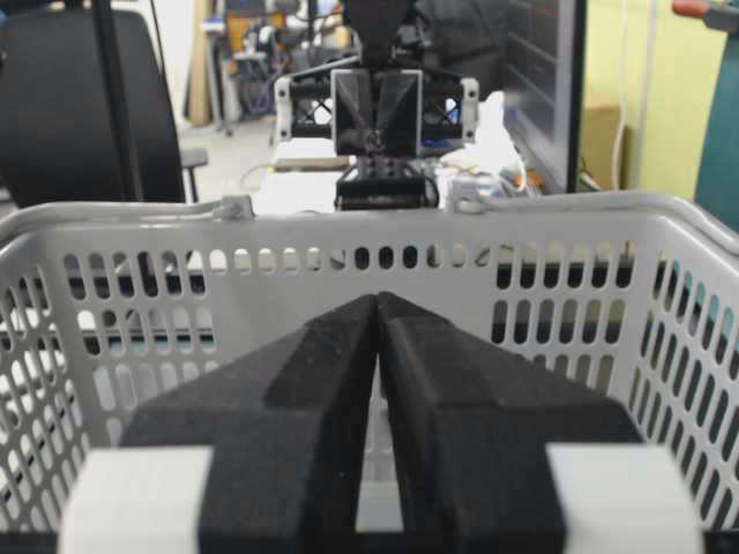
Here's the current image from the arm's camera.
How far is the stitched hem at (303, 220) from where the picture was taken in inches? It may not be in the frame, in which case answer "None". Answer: None
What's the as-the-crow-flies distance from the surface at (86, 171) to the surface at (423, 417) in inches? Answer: ~57.4 inches.
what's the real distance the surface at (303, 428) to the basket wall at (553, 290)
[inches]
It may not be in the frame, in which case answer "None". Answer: ~13.1 inches.
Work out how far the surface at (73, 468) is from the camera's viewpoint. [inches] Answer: ~14.8 inches.
